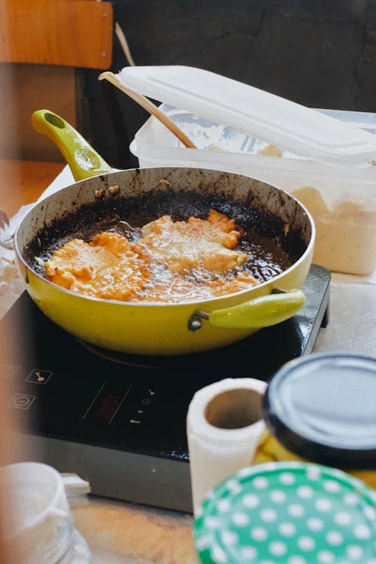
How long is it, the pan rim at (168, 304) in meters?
0.259 m
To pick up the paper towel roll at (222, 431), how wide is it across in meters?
0.050 m
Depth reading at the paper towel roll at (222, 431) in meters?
0.622 m
